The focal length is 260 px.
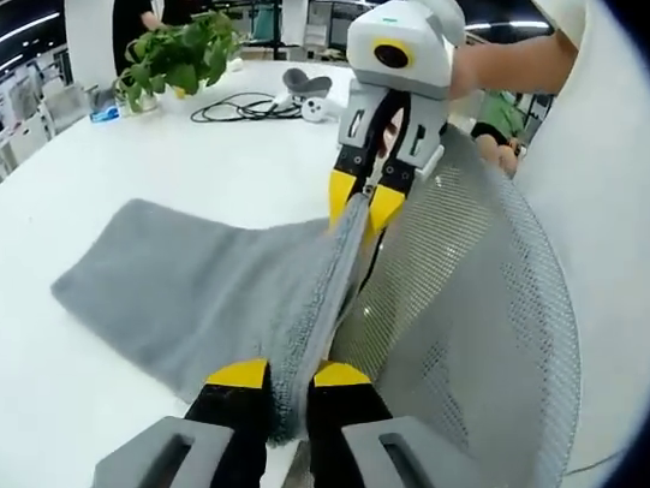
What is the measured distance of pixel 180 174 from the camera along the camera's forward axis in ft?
1.209

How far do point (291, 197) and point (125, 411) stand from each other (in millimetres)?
334

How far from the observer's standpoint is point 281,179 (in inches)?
15.18

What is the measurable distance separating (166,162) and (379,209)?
1.380 feet

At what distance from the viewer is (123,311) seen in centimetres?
18.6

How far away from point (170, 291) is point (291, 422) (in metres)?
0.193

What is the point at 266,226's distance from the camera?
310 millimetres

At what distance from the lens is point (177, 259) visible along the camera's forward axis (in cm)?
23.9

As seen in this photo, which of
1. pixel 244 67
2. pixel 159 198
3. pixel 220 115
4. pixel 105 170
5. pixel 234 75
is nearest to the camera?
pixel 159 198

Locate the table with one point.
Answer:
[78,168]

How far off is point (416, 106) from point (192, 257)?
0.252 metres

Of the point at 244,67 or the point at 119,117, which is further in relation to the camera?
the point at 244,67

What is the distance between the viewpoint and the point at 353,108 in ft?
0.580

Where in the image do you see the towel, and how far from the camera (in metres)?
(192,295), 0.219 metres

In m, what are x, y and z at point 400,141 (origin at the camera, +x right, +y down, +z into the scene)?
(0.054, -0.071, 0.162)

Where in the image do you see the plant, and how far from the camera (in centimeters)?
(174,54), 43.6 centimeters

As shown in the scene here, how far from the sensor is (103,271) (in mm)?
206

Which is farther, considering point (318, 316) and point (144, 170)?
point (144, 170)

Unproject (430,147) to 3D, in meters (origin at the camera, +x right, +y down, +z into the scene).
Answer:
(0.072, -0.064, 0.153)

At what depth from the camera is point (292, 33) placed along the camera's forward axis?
174.76 inches
